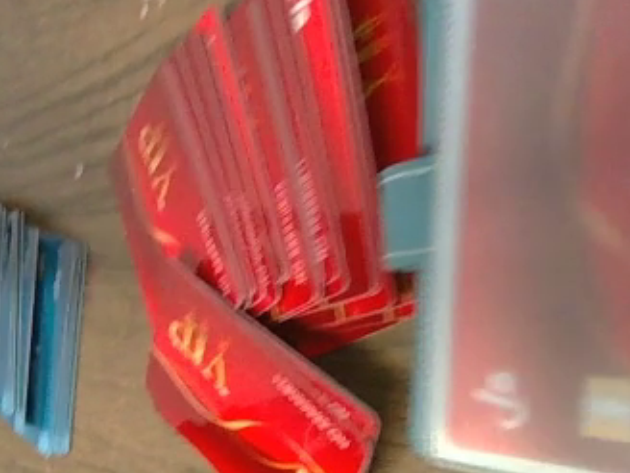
Okay, the spot at <194, 306> versus the spot at <342, 104>: which one's closer to the camera? Answer in a sentence. The spot at <342, 104> is the nearer one.
Estimate the true distance between the spot at <194, 306> and the spot at <225, 327>. Answer in a sentence. It comes to 15 mm.
I'm checking: the spot at <325, 216> further than 90 mm from the camera? (yes/no) yes
Which of the spot at <120, 429> and the spot at <225, 327> is at the front, depth-wise? Answer in a sentence. I'd say the spot at <225, 327>.
Are the camera and the spot at <435, 325> less than 360 mm apart? (yes/no) yes
Looking at this photo, what's the depth of the spot at <79, 295>? Tell me briefly. About 283 mm from the camera.
